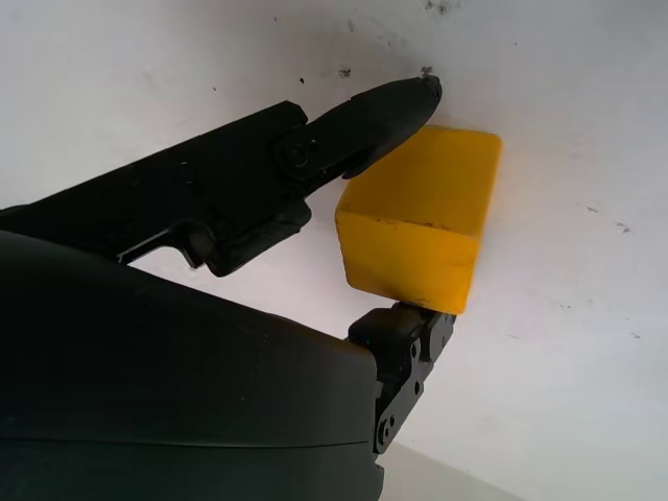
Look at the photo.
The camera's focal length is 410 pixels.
The range from the camera to pixel <138, 60> is 18.4 centimetres.
The range from the camera to pixel <370, 186> is 13.1 centimetres.
The range from the camera to pixel <73, 93> is 22.2 centimetres.
The range from the camera to pixel <40, 44> is 20.0 centimetres.
The range from the camera to pixel <204, 88> is 18.1 centimetres.
The range from the camera to pixel <261, 97> is 17.4 centimetres.
